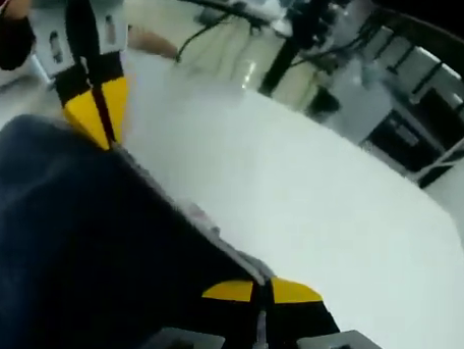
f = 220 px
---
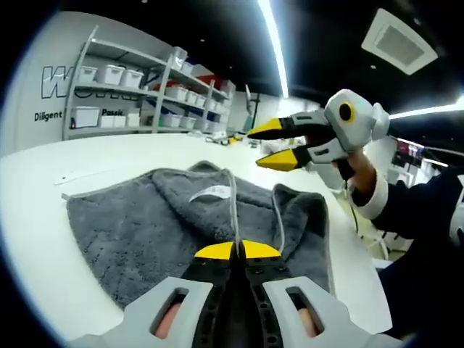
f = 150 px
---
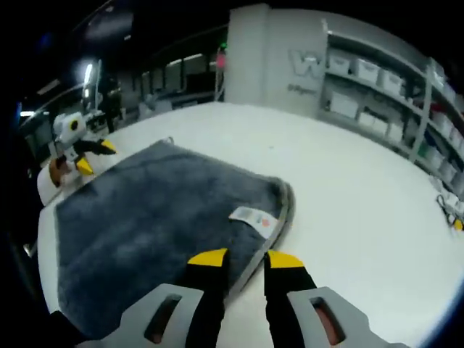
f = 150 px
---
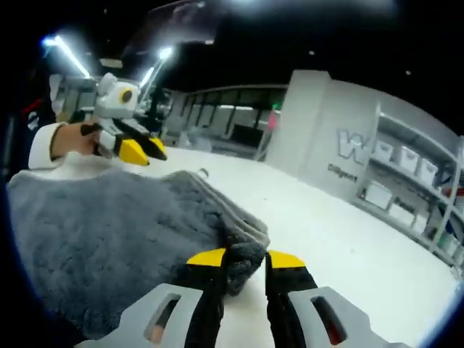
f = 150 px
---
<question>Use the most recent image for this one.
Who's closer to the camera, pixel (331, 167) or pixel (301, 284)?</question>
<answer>pixel (301, 284)</answer>
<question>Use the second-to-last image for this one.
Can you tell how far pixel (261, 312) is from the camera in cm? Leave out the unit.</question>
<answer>9.9</answer>
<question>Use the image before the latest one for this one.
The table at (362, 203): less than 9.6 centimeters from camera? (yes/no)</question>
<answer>no</answer>
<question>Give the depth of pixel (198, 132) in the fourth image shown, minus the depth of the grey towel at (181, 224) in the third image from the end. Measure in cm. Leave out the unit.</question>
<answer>218.5</answer>
